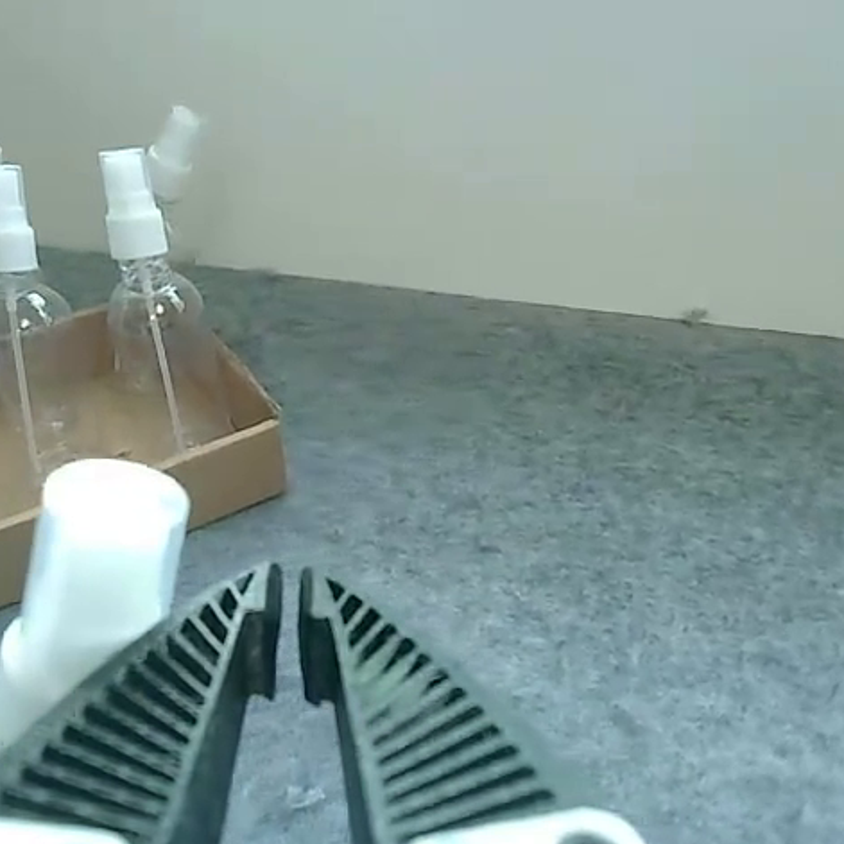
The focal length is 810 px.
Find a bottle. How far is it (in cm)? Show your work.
Location: (158, 327)
Endpoints: (108, 313), (191, 285)
Size in pixels = √((191 − 108)² + (313 − 285)²) = 88 px
Real size ≈ 3.7 cm
Depth = focal length × real size ÷ size in pixels = 810 × 3.7 ÷ 88 = 34.1 cm
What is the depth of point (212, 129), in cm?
49.6
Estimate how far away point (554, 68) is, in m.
0.408
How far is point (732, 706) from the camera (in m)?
0.270
